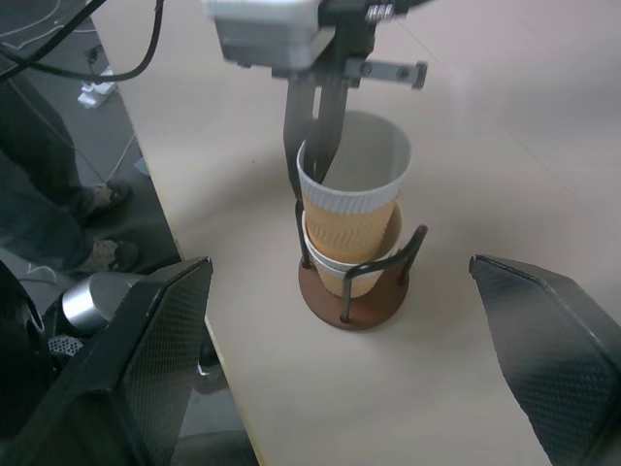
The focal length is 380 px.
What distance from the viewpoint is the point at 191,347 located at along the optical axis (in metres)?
0.087

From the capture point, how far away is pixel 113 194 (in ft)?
3.846

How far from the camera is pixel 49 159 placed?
36.05 inches

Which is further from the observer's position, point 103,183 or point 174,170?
point 103,183

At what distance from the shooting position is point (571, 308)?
0.068 meters

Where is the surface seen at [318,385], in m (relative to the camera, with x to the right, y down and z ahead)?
(0.012, 0.133, 0.333)

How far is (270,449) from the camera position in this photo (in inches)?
12.43

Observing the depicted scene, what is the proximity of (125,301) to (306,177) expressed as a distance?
6.12 inches

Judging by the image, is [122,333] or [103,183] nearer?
[122,333]

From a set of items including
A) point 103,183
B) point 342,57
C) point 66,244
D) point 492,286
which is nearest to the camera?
point 492,286

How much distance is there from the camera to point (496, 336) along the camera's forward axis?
0.296 ft

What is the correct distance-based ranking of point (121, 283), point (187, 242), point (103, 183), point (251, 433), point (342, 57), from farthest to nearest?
point (103, 183) → point (121, 283) → point (187, 242) → point (251, 433) → point (342, 57)

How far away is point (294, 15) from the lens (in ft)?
0.436

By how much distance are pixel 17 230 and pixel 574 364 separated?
1.072 meters

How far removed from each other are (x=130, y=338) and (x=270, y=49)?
0.403 feet

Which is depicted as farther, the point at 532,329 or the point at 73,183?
the point at 73,183

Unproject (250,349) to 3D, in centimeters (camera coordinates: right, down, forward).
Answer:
(-5.0, 10.6, 35.1)

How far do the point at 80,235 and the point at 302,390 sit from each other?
914mm

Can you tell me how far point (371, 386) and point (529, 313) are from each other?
10.89 inches

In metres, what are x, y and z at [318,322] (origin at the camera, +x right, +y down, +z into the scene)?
(0.012, 0.083, 0.356)

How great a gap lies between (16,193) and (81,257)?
25.3cm

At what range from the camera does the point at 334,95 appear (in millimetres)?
212

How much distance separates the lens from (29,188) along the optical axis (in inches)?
33.90
